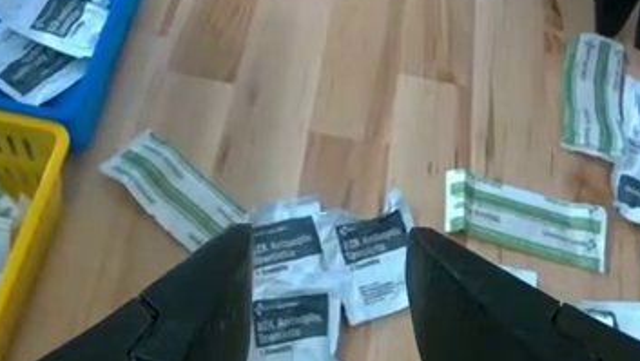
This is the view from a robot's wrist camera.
Prompt: I need to know which is nearer the camera, the spot at (158, 160) or the spot at (443, 68).
Response: the spot at (158, 160)

Prompt: how far the spot at (234, 42) from the spot at (113, 225)
No need to be exact. Don't use digits.
Response: twelve centimetres

Prompt: Pick the farther one: the spot at (26, 111) or the spot at (234, 42).
Response: the spot at (234, 42)

Prompt: Would the spot at (113, 225) be more than 50 centimetres from the camera in this shot? Yes or no?
Response: no

Prompt: Distance of the spot at (87, 19) from the lens? No need to be exact. Don't use digits.
Response: thirty-one centimetres

Prompt: Are the camera and the spot at (144, 126) separated by more than 70 centimetres? Yes or no?
Response: no

